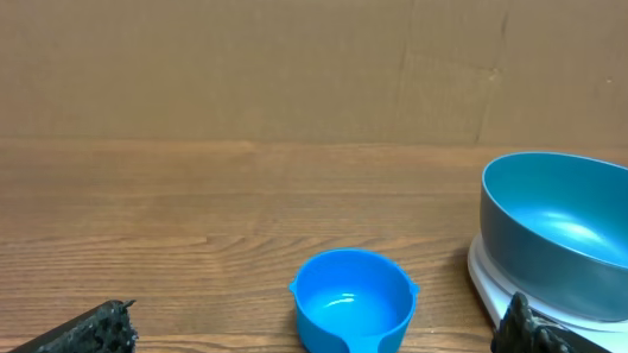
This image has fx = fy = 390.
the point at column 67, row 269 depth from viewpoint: 348 mm.
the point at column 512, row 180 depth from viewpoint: 355 mm.
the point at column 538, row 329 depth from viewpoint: 81 mm.
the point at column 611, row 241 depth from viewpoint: 334 mm.
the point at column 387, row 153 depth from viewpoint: 591 mm.
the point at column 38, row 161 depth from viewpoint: 529 mm.
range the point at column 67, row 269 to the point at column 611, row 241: 489 mm.
